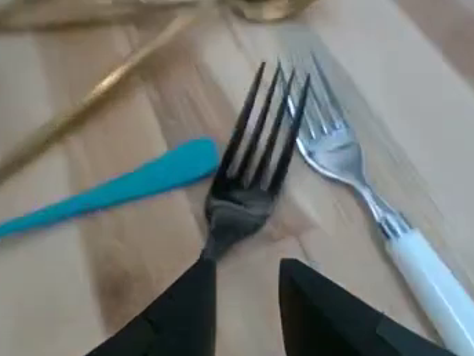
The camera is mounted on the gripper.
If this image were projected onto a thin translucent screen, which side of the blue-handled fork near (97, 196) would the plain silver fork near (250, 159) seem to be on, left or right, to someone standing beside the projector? right
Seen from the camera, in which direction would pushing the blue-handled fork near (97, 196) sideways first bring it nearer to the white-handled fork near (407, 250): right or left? right
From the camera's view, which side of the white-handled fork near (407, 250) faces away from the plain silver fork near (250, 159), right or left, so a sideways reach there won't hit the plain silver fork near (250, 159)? right
